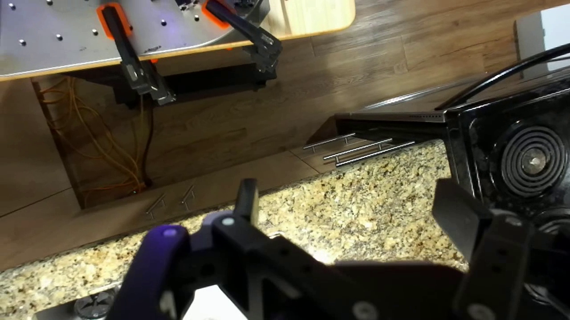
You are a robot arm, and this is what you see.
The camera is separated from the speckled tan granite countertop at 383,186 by 699 millimeters.
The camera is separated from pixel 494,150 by 663 millimeters.
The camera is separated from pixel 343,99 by 1505 millimeters.
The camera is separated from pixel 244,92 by 1442 millimeters.
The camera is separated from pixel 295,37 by 435 millimeters.
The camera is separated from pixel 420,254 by 732 millimeters.
